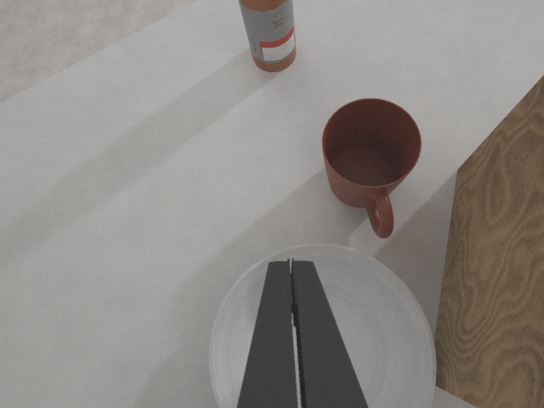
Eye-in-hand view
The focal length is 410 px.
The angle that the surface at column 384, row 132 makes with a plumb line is 5°.
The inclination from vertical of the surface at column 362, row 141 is 6°.
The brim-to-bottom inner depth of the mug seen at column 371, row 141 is 7.2 centimeters.
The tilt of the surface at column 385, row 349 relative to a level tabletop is 42°.
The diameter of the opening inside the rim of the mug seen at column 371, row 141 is 6.8 centimeters.
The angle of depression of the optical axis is 73°.
